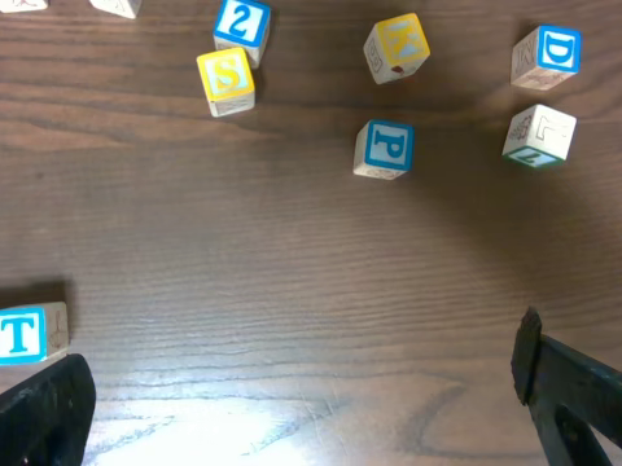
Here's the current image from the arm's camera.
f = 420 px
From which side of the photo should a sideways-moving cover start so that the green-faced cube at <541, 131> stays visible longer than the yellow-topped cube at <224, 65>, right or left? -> Left.
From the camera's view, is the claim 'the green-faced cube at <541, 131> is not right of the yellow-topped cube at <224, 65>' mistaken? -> Yes.
